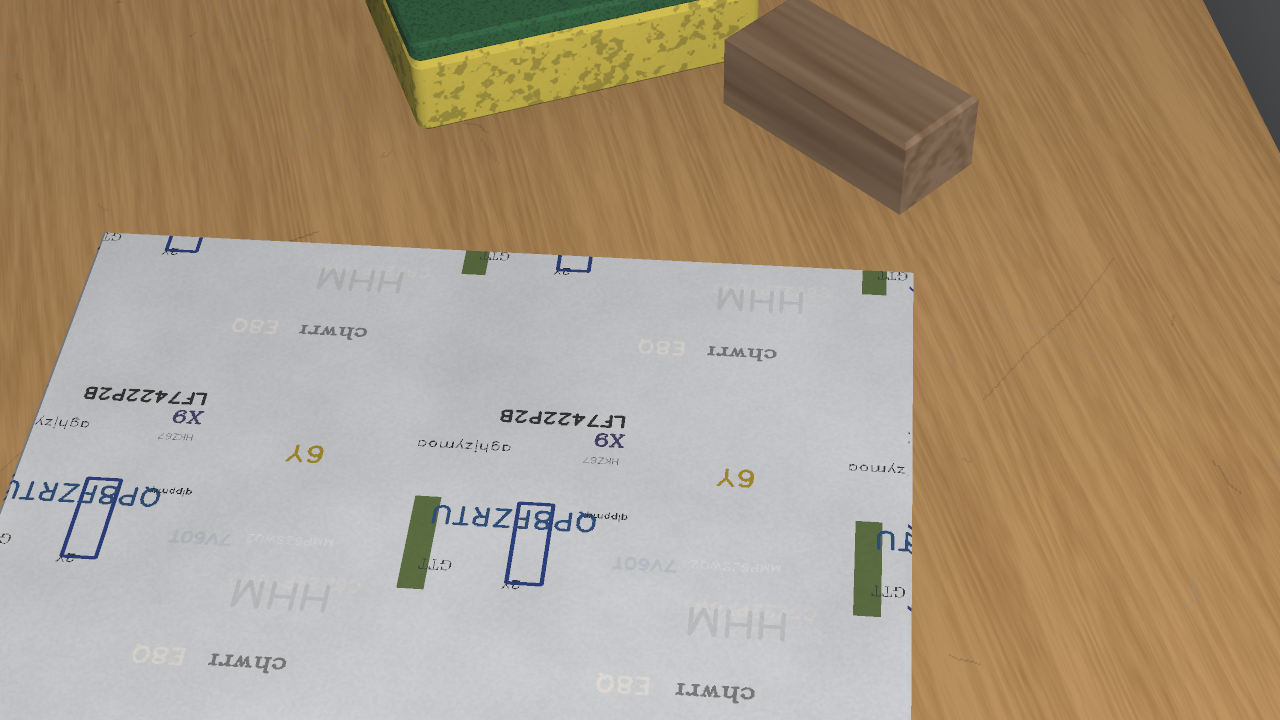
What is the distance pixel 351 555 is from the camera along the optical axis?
41.2 centimetres

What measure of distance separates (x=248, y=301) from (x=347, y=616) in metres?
0.09

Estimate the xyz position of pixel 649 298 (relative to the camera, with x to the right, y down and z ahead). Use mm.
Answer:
(2, -13, 457)

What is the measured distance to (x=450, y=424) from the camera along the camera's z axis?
0.43 meters

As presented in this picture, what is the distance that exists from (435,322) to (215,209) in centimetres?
14.5

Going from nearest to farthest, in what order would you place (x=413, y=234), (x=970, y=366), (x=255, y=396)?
(x=255, y=396)
(x=970, y=366)
(x=413, y=234)

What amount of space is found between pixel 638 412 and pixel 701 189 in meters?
0.16

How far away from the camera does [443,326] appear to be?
0.45 metres

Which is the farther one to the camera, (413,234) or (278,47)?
(278,47)

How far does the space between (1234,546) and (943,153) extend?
13.2cm

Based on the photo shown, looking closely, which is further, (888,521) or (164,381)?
(164,381)

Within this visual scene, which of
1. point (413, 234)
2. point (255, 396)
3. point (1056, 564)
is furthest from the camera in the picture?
point (413, 234)

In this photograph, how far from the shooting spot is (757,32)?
0.59 m

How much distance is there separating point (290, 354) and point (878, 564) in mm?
126

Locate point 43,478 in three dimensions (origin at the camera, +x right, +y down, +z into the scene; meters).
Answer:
(-0.113, 0.023, 0.426)

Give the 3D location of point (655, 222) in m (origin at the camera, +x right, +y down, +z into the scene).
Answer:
(0.004, -0.035, 0.572)

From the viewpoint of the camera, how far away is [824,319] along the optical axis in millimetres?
452

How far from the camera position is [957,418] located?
1.716ft

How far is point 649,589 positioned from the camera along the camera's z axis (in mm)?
405

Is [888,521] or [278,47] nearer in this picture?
[888,521]

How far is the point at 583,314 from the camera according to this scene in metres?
0.46

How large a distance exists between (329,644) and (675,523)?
6.7 centimetres

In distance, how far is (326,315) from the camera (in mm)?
455
